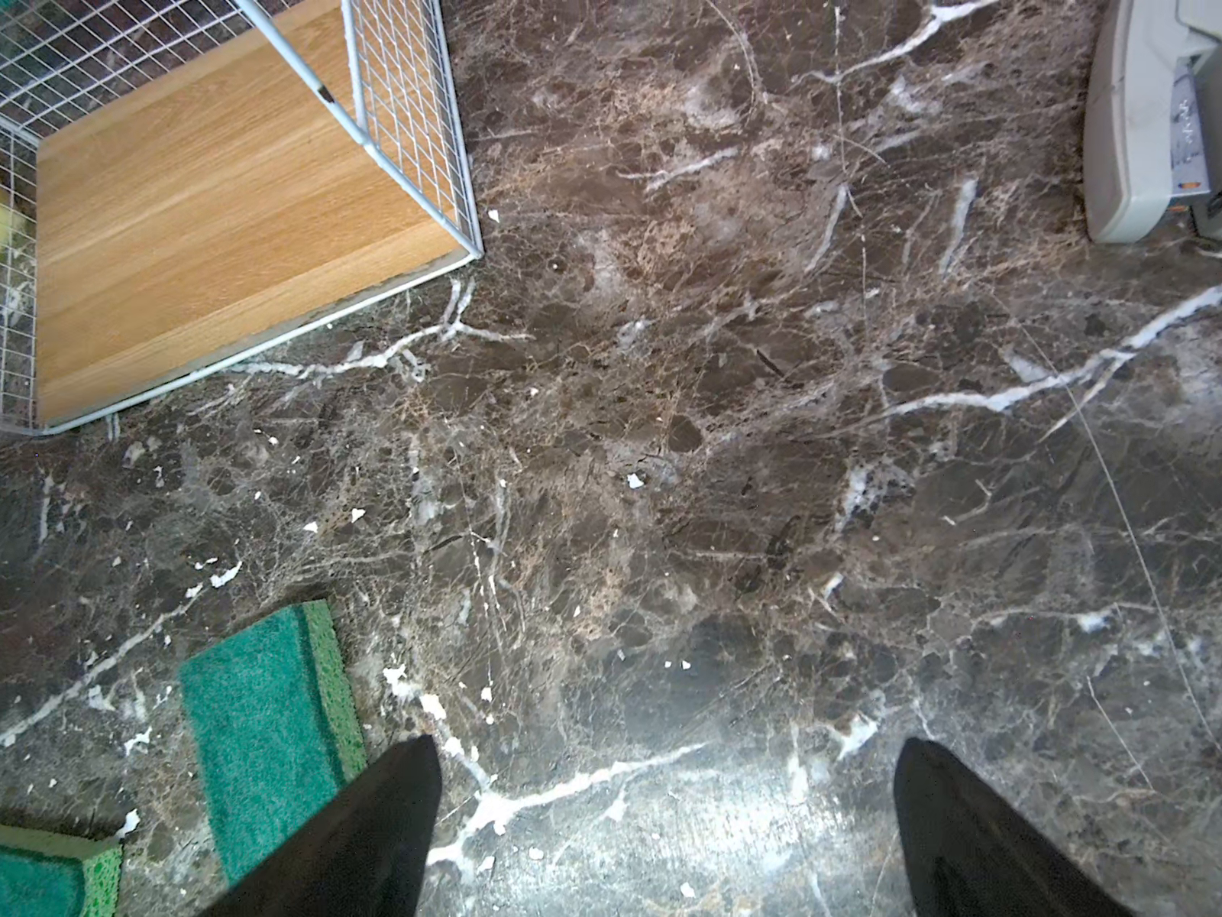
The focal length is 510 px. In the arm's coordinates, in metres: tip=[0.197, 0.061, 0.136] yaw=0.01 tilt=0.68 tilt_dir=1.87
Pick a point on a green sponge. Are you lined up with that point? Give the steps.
Green sponge: at (269, 701)
Spot straight below the gripper: (734, 657)
Error right in the image ≈ -0.216 m
Error up in the image ≈ -0.023 m
Image right, in the arm's axes = (cos(yaw), sin(yaw)) = (cos(0.01), sin(0.01)) = (1.000, 0.010)
Image up, in the arm's axes = (-sin(yaw), cos(yaw)) = (-0.010, 1.000)
Move = error right × image right + error up × image up = -0.216 × (1.000, 0.010) + (-0.023) × (-0.010, 1.000) = (-0.216, -0.025) m
Target = tip + move = (0.197, 0.061) + (-0.216, -0.025) = (-0.019, 0.036) m
Length of the move = √((-0.216)² + (-0.025)²) = 0.217 m
Lined up (within 0.02 m)? 0.217 ≥ 0.02, so no
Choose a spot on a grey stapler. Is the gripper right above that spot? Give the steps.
Grey stapler: at (1185, 138)
Spot straight below the gripper: (734, 657)
Error right in the image ≈ 0.174 m
Error up in the image ≈ 0.182 m
Image right, in the arm's axes = (cos(yaw), sin(yaw)) = (cos(0.01), sin(0.01)) = (1.000, 0.010)
Image up, in the arm's axes = (-sin(yaw), cos(yaw)) = (-0.010, 1.000)
Move = error right × image right + error up × image up = 0.174 × (1.000, 0.010) + 0.182 × (-0.010, 1.000) = (0.172, 0.184) m
Target = tip + move = (0.197, 0.061) + (0.172, 0.184) = (0.369, 0.245) m
Length of the move = √(0.172² + 0.184²) = 0.252 m
Lined up (within 0.02 m)? 0.252 ≥ 0.02, so no
